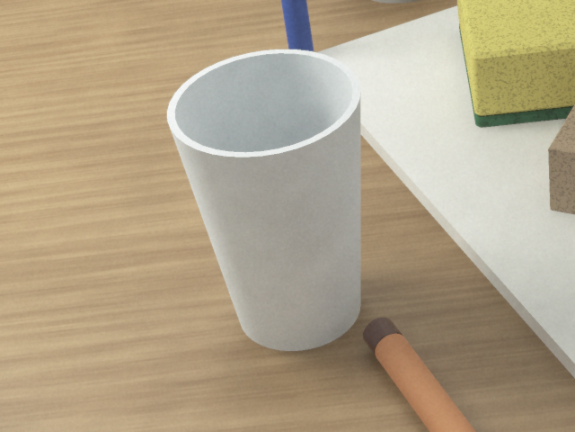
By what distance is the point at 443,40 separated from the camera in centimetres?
74.3

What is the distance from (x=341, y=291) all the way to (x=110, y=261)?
0.419 feet

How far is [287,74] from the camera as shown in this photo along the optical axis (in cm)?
56.7

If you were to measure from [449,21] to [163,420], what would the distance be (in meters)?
0.304

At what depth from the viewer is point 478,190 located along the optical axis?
63.5 centimetres

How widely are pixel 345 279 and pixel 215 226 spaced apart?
59 millimetres

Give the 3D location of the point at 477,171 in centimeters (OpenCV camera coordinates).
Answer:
(8.7, -2.0, 64.7)

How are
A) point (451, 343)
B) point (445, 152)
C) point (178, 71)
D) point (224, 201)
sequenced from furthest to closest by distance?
point (178, 71) > point (445, 152) > point (451, 343) > point (224, 201)

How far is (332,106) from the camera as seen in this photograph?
56.2cm

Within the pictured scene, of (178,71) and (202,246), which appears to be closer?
(202,246)

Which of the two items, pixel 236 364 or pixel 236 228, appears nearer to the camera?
pixel 236 228

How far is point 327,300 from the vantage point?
56.4 centimetres

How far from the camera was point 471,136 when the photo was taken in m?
0.670

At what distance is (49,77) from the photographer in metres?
0.784

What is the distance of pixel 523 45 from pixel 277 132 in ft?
0.455

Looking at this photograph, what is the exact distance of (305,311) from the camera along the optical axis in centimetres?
56.4

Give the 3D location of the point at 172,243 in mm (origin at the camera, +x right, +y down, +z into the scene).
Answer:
(-52, 13, 648)
